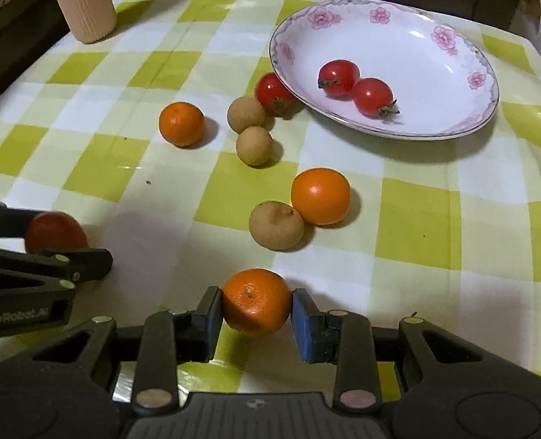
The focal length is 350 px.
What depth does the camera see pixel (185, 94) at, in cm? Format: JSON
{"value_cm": 27.1}
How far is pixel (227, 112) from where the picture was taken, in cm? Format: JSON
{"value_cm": 23.9}
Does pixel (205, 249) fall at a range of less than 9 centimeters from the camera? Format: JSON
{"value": false}
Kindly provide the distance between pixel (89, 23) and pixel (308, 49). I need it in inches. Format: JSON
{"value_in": 9.8}
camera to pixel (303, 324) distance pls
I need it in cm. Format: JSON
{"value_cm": 11.1}
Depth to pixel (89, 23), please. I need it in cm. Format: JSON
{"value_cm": 30.3}
